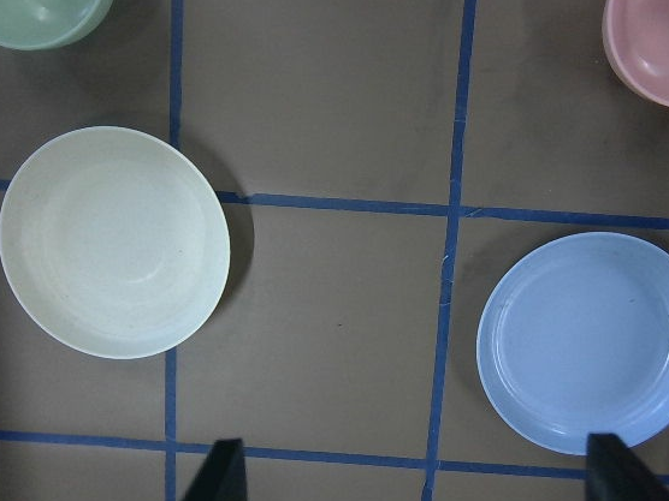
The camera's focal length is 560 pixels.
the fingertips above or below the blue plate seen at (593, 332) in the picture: below
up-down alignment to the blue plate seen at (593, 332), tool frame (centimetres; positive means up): -5.7
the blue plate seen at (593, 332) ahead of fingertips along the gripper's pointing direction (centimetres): 34.1
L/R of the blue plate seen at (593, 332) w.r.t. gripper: right
